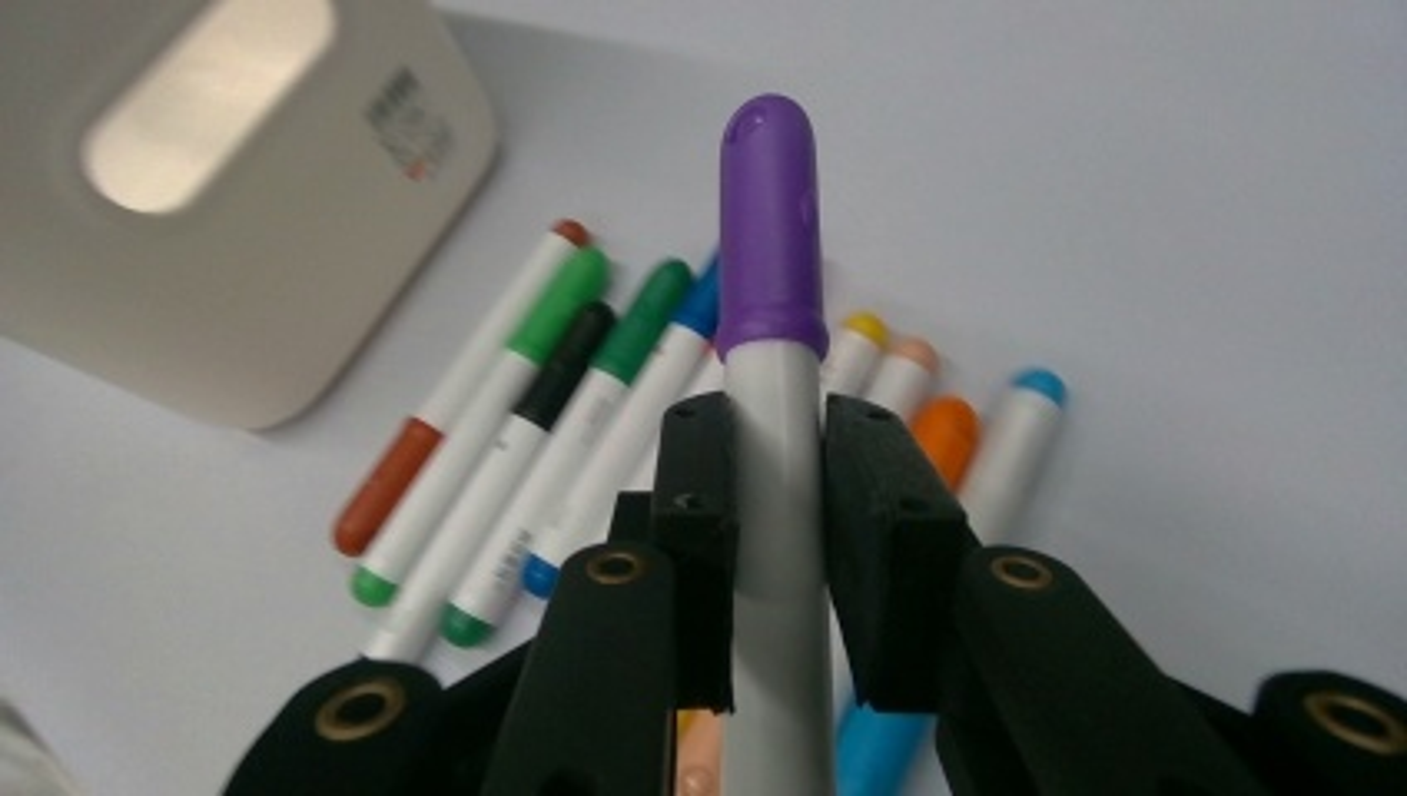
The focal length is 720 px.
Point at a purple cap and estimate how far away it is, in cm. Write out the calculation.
Pixel: (768, 237)
Endpoints: (721, 229), (817, 226)
Size in pixels = √((817 - 721)² + (229 - 226)²) = 96 px
Real size ≈ 1.6 cm
Distance from the camera = focal length × real size / size in pixels = 720 × 1.6 / 96 = 12.0 cm
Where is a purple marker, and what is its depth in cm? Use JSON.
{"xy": [778, 754], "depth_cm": 8.5}
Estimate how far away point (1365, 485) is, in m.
0.167
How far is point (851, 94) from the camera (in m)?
0.262
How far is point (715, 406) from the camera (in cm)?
10.5
